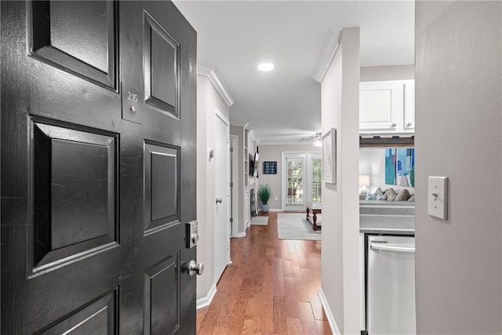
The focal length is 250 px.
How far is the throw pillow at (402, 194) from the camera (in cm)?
228.7
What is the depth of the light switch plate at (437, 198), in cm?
73.3
